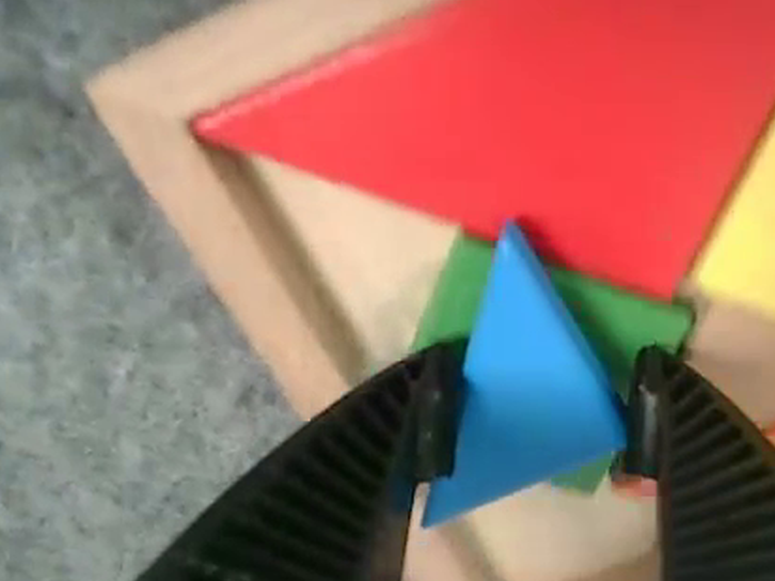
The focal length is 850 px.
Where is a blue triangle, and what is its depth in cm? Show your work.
Position in the image: (540, 408)
Endpoints: (466, 374), (619, 414)
Size in pixels = sqrt((619 - 466)^2 + (414 - 374)^2) = 158 px
Real size: about 2.1 cm
Depth = focal length * real size / size in pixels = 850 * 2.1 / 158 = 11.3 cm
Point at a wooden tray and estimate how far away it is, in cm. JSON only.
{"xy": [322, 269], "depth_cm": 12.8}
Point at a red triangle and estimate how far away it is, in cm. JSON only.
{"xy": [589, 98], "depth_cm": 11.3}
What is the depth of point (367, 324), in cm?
13.1
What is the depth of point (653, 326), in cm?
12.5
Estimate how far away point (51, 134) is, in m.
0.121
